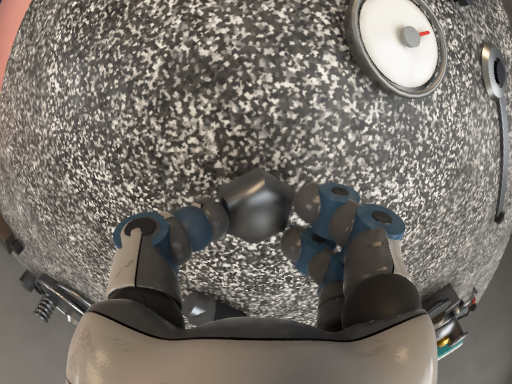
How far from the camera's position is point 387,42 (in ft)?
0.288

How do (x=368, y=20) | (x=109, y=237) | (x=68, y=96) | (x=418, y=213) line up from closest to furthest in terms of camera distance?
(x=368, y=20) → (x=68, y=96) → (x=418, y=213) → (x=109, y=237)

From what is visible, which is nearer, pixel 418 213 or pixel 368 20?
pixel 368 20

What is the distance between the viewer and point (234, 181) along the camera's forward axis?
113 millimetres

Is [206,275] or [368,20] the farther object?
[206,275]

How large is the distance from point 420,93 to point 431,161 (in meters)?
0.077

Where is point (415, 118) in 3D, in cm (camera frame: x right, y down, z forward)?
(13.3, -6.1, 12.4)

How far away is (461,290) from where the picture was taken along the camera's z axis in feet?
1.000

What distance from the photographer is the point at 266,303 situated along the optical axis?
0.808 feet

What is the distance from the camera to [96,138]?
13.8 centimetres

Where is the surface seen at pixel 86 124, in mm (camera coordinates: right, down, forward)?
(-154, -61, 130)

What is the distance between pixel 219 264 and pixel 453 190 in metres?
0.286

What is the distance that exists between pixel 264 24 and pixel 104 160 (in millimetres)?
173

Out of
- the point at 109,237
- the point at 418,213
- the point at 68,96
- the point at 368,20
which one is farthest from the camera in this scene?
the point at 109,237

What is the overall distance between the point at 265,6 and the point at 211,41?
0.144 ft

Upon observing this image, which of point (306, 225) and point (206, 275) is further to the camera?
point (206, 275)

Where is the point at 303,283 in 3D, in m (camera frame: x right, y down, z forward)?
(0.057, 0.110, 0.222)

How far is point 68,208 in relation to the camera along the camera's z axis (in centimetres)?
17.8

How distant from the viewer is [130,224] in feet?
0.244

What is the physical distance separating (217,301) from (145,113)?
0.233 meters

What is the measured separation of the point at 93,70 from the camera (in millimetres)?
108

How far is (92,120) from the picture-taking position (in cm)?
12.9

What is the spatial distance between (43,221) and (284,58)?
1.312 feet
